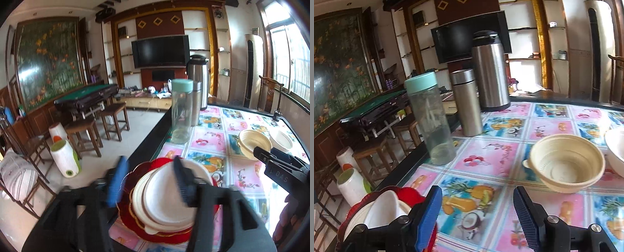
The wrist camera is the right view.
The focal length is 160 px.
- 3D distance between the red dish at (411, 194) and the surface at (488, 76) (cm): 47.1
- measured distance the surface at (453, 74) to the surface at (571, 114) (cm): 41.2
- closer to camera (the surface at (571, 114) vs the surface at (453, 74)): surface at (453, 74)
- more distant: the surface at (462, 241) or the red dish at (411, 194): red dish at (411, 194)
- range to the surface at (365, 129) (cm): 139.3
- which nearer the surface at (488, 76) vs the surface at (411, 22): surface at (488, 76)
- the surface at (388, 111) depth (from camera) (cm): 162.7
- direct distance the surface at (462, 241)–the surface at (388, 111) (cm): 173.5
